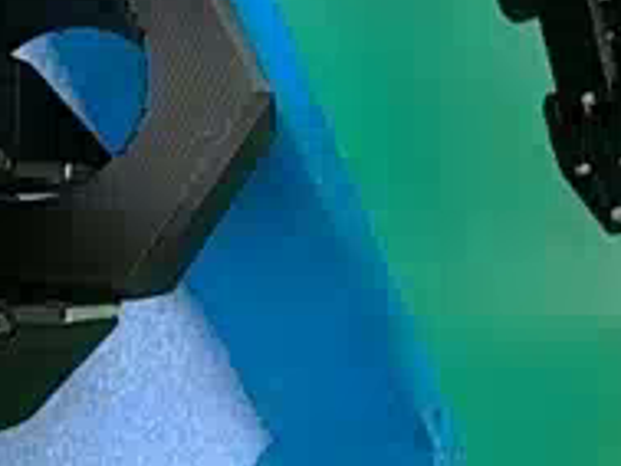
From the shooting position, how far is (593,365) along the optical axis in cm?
70.8

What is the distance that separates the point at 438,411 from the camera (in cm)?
30.7

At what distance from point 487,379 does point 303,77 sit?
356 mm

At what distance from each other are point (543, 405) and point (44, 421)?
46.5 centimetres

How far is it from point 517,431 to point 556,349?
0.362 feet

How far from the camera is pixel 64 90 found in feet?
1.058

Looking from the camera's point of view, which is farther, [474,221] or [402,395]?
[474,221]

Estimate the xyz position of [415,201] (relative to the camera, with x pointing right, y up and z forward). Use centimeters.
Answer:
(7.5, 2.2, 49.6)

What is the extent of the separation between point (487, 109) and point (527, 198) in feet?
0.312

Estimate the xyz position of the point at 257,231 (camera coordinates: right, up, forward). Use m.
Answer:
(-0.021, 0.001, 0.301)

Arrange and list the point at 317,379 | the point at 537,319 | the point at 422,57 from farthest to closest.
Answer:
the point at 537,319 → the point at 422,57 → the point at 317,379

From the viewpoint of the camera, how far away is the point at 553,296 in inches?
25.89

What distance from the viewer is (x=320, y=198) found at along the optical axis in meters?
0.276

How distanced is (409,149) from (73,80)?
0.812 feet

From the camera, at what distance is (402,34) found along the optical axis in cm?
50.7

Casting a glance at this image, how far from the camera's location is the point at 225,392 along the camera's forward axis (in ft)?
1.144

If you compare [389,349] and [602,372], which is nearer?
[389,349]

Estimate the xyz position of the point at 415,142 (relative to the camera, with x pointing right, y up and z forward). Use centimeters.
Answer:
(7.6, 6.5, 50.4)

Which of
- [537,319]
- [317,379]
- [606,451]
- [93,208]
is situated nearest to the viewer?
[93,208]

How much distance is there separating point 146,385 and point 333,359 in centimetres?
8.1

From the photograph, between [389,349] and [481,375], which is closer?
[389,349]

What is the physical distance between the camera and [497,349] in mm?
562

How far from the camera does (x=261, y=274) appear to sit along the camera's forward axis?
313 millimetres
